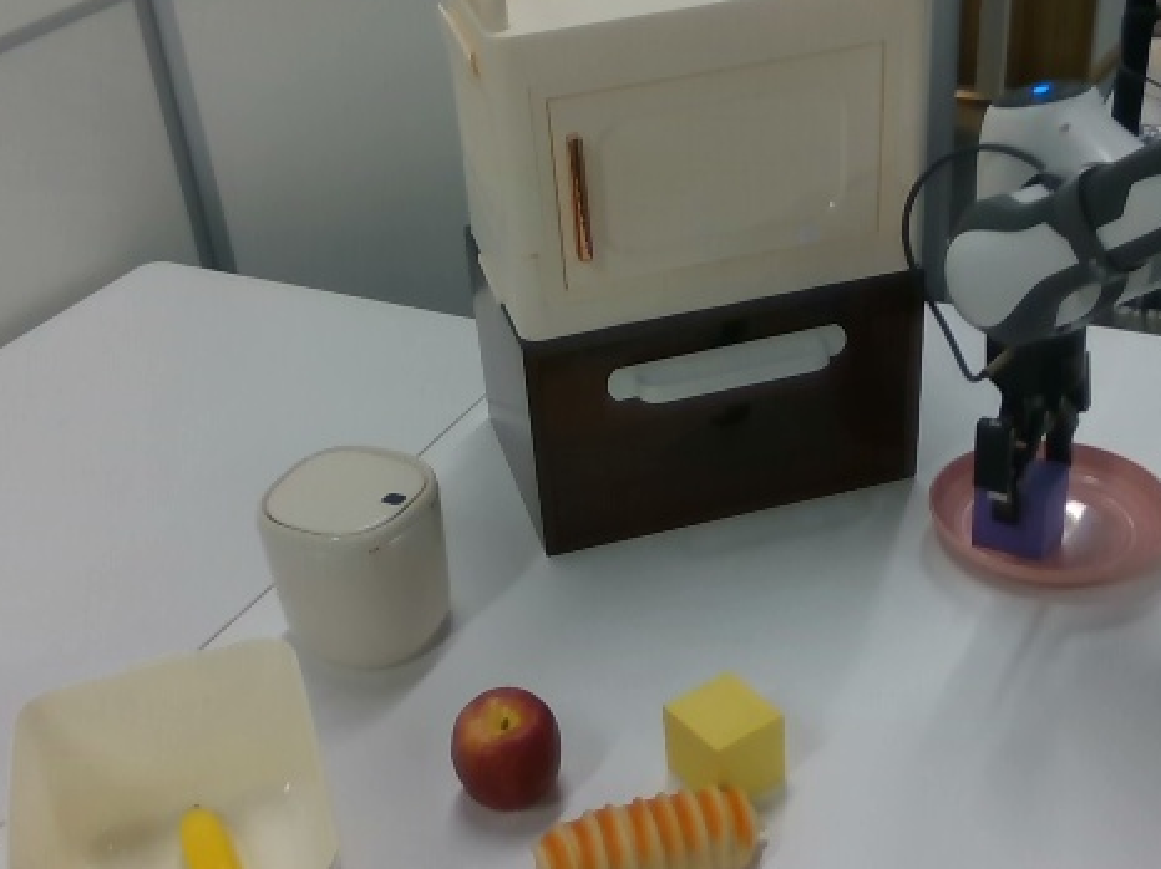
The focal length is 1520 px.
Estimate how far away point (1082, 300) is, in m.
1.000
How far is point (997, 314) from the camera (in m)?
1.005
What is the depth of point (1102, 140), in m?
1.038
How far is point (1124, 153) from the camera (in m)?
1.033
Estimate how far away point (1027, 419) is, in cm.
119.0
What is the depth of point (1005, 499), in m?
1.214
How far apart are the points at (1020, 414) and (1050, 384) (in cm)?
3.4
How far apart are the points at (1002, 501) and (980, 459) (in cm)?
5.0
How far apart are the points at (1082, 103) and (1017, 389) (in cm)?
23.0
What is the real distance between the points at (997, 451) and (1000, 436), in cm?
1.3
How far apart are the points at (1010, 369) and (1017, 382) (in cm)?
1.1
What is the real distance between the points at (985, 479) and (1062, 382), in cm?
9.6
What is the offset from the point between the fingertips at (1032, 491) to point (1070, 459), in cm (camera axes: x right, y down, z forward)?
3.6, -2.7, 1.4
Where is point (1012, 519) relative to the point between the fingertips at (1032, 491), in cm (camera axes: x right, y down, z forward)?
-2.7, 2.1, -3.6
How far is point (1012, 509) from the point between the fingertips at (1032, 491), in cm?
5.1
